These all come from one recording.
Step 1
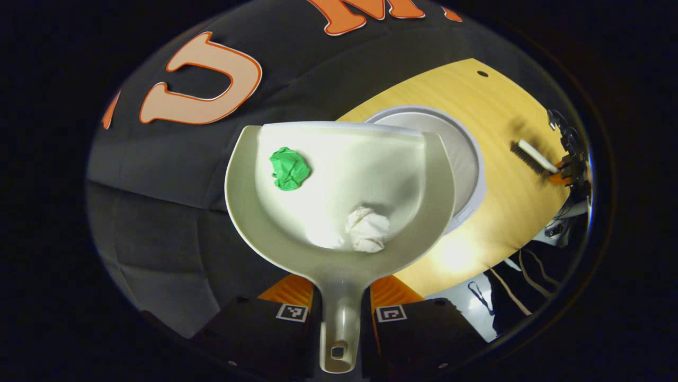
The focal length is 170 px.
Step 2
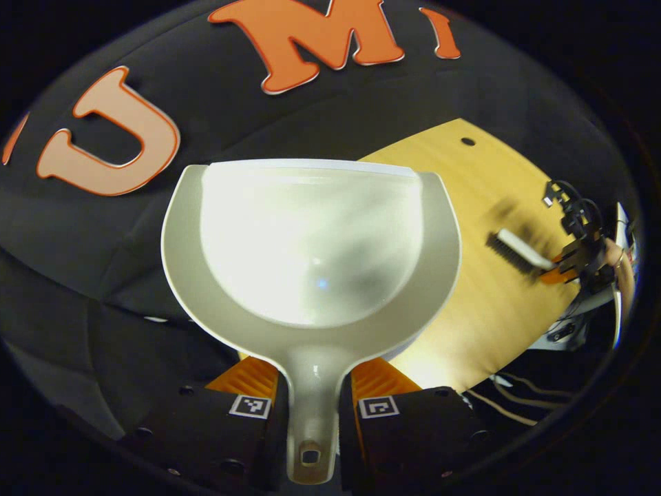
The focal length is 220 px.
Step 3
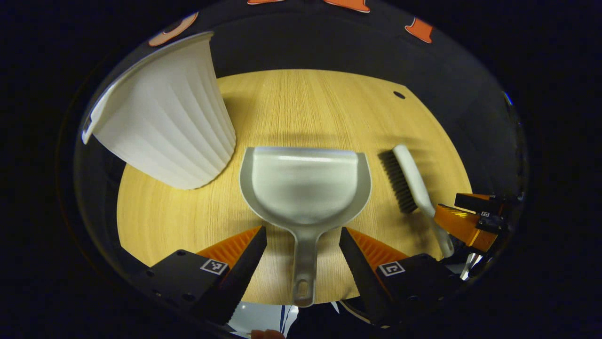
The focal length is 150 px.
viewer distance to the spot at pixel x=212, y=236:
149 mm
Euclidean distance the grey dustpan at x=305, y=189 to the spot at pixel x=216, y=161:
115 mm
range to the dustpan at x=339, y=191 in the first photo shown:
175 mm
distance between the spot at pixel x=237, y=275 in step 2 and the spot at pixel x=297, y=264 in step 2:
50 mm
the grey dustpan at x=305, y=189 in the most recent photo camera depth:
177 mm
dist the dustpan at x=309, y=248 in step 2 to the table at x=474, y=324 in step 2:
416 mm
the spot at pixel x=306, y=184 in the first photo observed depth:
175 mm
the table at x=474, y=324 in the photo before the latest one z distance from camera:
365 mm
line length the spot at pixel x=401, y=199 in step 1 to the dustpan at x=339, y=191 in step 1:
68 mm
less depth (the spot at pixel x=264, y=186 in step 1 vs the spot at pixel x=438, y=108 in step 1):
the spot at pixel x=264, y=186 in step 1
